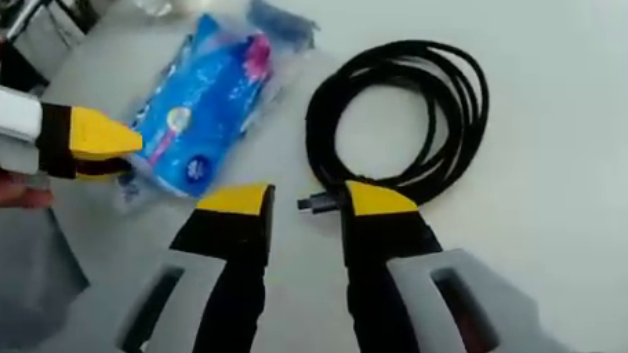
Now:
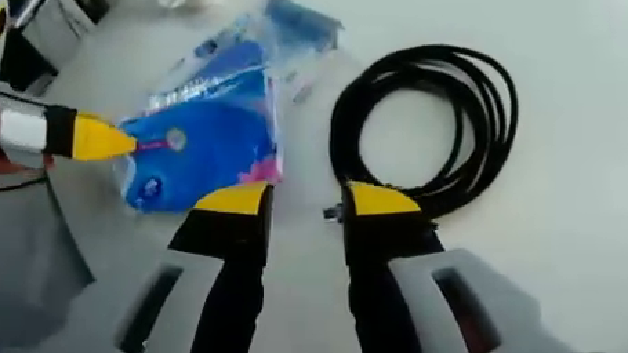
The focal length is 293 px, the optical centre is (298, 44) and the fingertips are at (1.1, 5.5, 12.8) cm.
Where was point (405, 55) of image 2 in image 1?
[381, 52]
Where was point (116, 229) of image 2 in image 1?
[109, 232]
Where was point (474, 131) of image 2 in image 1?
[447, 123]
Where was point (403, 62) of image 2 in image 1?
[380, 59]
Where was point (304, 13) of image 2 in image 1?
[281, 15]
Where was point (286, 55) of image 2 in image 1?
[266, 57]
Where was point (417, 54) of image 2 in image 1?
[393, 50]
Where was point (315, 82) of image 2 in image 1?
[292, 81]
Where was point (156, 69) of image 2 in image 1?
[144, 76]
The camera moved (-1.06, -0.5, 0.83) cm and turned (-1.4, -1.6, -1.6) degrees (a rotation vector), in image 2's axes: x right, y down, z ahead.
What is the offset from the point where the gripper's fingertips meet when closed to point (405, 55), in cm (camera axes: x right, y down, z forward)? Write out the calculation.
In image 1: (381, 52)
Lens distortion: too large to triangulate
Depth ~ 18.4 cm
Right of the camera ~ 7.0 cm
Down from the camera ~ 0.8 cm
From the fingertips = (right, down, depth) - fingertips = (7.0, 0.8, 18.4) - (1.1, 5.5, 12.8) = (5.9, -4.7, 5.6) cm
Between the fingers? no
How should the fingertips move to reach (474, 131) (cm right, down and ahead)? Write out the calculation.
In image 1: (447, 123)
Lens distortion: too large to triangulate
Depth ~ 13.8 cm
Right of the camera ~ 9.8 cm
Down from the camera ~ 4.9 cm
From the fingertips = (right, down, depth) - fingertips = (9.8, 4.9, 13.8) - (1.1, 5.5, 12.8) = (8.7, -0.6, 1.0) cm
Between the fingers? no
